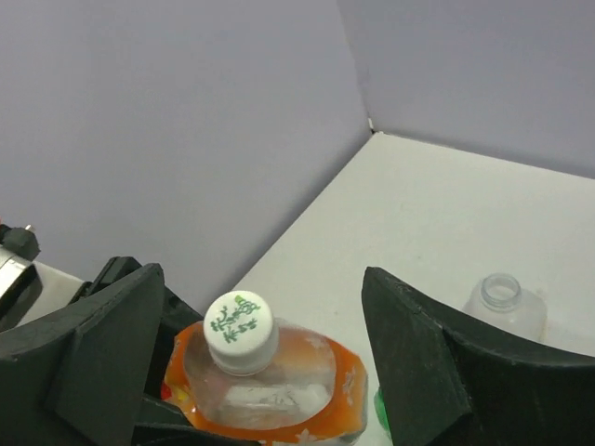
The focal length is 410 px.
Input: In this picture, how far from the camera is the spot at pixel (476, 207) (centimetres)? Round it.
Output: 78 cm
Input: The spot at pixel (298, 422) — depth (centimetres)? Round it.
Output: 20 cm
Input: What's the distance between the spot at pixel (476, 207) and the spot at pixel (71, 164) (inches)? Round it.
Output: 28 in
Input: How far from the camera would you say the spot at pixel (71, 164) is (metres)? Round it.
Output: 0.55 m
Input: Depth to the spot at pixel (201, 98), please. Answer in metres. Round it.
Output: 0.66 m
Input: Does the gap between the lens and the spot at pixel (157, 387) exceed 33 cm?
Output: nope
